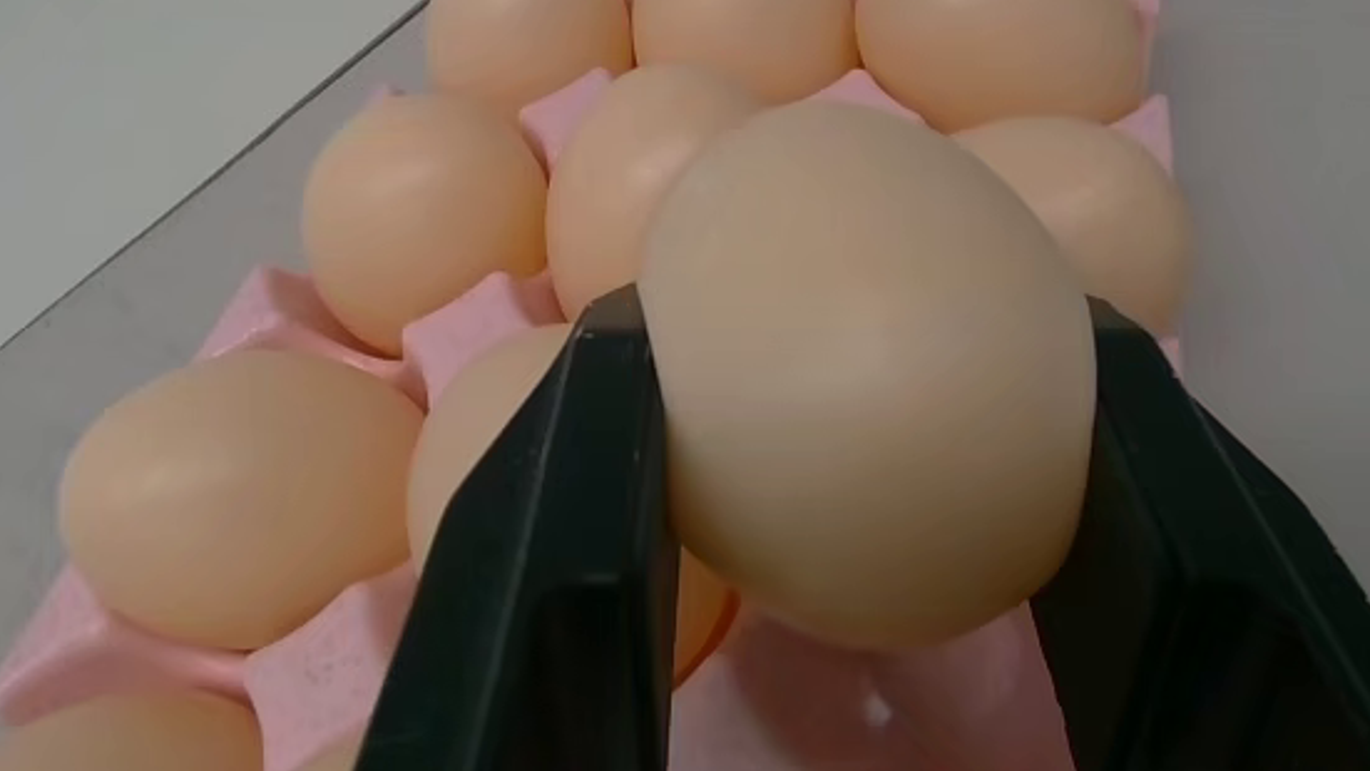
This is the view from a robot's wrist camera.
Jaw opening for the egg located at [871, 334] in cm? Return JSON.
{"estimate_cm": 3.2}
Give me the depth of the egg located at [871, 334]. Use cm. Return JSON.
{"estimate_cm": 6.7}
